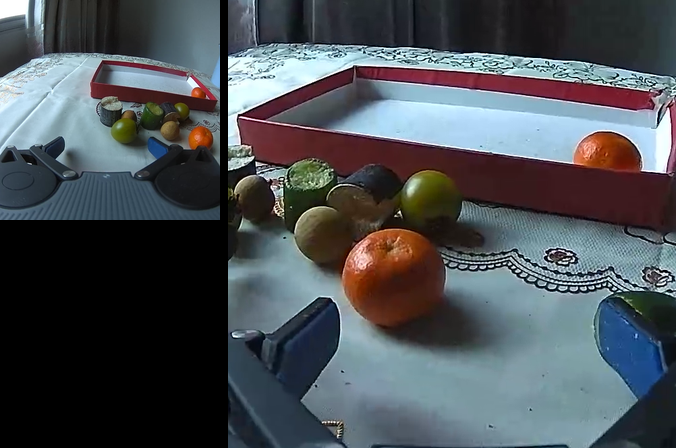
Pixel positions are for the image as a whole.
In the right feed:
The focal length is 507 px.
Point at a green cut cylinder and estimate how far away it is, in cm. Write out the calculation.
Position in the image: (306, 188)
Edge pixels: (282, 204), (331, 167)
Apparent span = √((331 - 282)² + (204 - 167)²) = 61 px
Physical span ≈ 3.5 cm
Distance from the camera = focal length × physical span / apparent span = 507 × 3.5 / 61 = 29.1 cm
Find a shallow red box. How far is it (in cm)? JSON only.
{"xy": [542, 186], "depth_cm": 29.1}
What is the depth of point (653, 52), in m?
1.188
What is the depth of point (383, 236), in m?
0.216
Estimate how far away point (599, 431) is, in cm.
15.7
